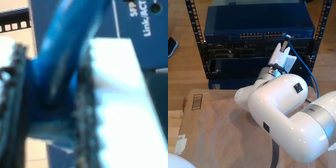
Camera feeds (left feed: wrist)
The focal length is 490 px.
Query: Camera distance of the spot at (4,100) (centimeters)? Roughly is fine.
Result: 8
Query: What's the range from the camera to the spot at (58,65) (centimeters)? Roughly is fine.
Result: 9
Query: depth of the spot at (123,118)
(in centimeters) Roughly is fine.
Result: 8
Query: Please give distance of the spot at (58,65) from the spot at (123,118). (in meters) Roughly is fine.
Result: 0.02
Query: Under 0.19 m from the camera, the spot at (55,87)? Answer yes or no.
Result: yes
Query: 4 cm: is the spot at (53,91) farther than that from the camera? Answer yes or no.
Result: yes
